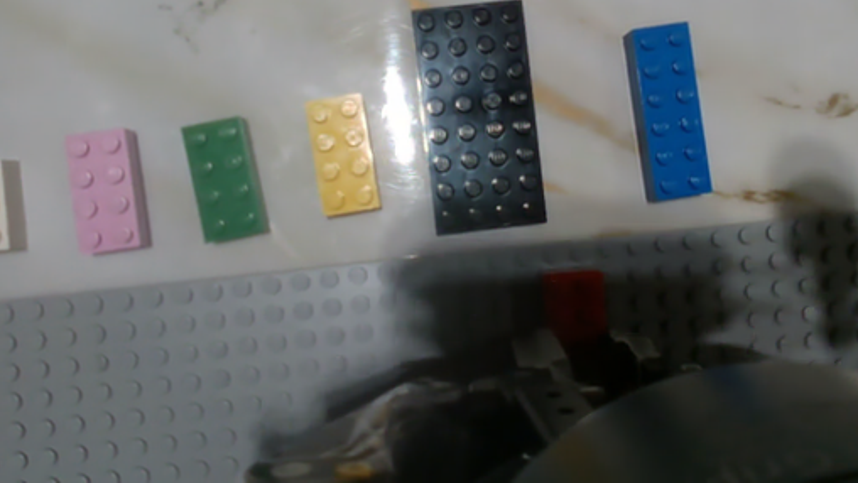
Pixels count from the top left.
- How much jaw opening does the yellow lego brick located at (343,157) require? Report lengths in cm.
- 1.5 centimeters
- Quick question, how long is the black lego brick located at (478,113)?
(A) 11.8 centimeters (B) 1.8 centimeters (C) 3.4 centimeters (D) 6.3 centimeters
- (D) 6.3 centimeters
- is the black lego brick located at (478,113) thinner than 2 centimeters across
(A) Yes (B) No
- (B) No
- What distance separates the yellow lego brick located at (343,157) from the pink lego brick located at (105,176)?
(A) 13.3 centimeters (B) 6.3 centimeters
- (B) 6.3 centimeters
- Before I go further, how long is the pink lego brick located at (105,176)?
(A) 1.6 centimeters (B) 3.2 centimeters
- (B) 3.2 centimeters
